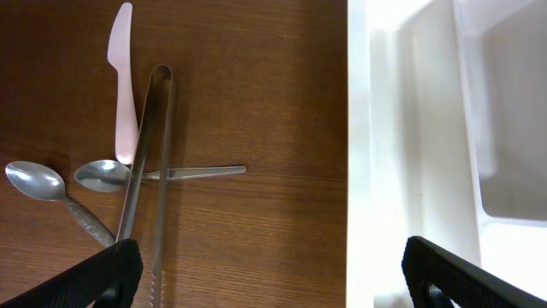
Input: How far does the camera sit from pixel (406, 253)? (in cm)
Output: 10 cm
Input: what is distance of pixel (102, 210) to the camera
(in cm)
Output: 24 cm
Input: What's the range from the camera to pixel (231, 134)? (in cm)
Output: 25 cm
